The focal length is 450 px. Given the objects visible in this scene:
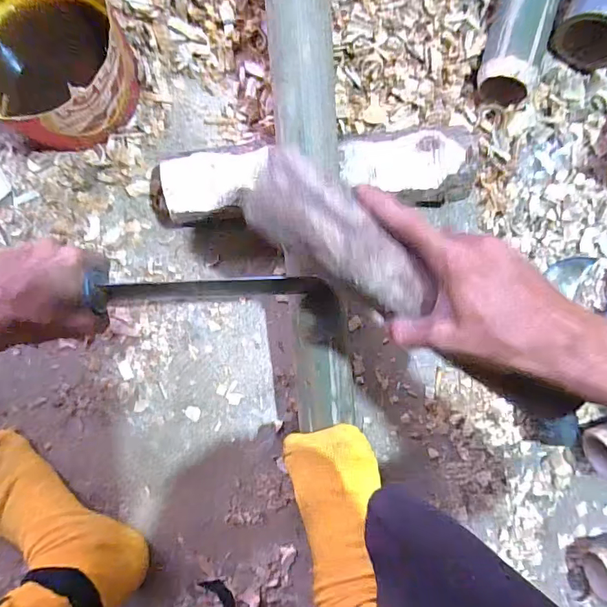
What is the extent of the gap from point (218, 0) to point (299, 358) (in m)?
0.365

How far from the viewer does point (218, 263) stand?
19.19 inches

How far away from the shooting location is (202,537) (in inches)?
19.50

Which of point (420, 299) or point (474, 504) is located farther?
point (474, 504)

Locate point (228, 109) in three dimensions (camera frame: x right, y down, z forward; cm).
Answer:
(-8.0, -20.6, 47.8)

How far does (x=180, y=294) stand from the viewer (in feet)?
1.588

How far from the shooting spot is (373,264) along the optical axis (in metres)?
0.299

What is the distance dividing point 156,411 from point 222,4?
42.5 cm

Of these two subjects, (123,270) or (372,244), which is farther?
(123,270)

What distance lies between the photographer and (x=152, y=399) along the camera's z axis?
0.486 metres

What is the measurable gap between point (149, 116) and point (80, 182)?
0.323ft

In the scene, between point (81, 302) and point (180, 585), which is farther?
point (180, 585)

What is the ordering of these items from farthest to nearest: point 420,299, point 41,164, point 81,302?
1. point 41,164
2. point 81,302
3. point 420,299

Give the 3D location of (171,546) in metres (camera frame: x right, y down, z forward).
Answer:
(-0.143, 0.264, 0.490)

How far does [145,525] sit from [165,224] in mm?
324

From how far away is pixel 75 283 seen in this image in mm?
348

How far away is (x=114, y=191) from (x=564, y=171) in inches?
19.08

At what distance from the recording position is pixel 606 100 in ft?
1.630

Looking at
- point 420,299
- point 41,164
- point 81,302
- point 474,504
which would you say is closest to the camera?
point 420,299

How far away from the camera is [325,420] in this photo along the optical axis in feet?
1.409

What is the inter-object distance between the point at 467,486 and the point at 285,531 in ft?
0.689

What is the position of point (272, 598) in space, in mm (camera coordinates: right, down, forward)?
(-34, 328, 502)

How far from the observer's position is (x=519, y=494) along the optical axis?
51.2cm
